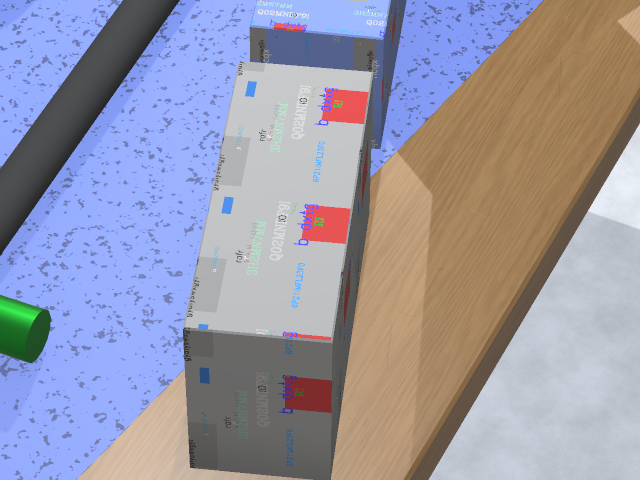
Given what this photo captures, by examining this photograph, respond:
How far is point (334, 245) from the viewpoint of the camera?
42.97 inches

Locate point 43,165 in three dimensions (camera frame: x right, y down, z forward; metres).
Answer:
(-0.138, -0.037, 1.233)

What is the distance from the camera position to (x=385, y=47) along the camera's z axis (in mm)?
1233

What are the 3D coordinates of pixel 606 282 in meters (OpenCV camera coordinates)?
(0.237, 0.035, 2.039)

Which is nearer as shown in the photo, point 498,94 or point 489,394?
point 498,94

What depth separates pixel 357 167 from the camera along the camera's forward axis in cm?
112.6

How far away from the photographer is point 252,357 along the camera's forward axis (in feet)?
3.495

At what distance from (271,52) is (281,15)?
0.77 inches

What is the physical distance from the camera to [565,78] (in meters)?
1.311

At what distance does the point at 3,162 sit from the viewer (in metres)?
1.264

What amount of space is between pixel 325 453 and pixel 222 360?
2.88 inches

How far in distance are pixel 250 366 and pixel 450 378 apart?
133 millimetres

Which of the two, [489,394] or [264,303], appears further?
[489,394]

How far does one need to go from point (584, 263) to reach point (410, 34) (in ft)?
2.463

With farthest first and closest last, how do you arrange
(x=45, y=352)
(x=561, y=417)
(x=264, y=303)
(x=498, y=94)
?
1. (x=561, y=417)
2. (x=498, y=94)
3. (x=45, y=352)
4. (x=264, y=303)

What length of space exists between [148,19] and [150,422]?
26.1cm

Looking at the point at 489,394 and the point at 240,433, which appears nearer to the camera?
the point at 240,433

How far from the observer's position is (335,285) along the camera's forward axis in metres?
1.075

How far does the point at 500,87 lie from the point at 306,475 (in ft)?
0.929

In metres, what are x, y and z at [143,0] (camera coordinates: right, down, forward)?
(-0.094, -0.128, 1.314)

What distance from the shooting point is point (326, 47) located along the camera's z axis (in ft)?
4.022

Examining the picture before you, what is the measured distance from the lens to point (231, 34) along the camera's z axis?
1334mm

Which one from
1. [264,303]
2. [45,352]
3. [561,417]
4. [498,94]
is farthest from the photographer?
[561,417]
